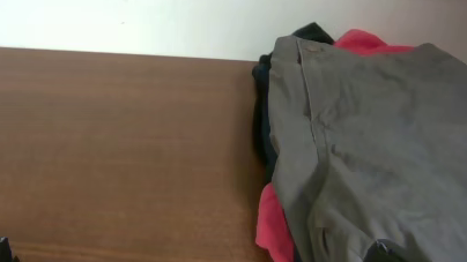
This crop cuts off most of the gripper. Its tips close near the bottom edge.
Is the shorts at 400,155 at a distance of less than 40 centimetres from the tips of the gripper fingers? Format: JSON -> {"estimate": true}
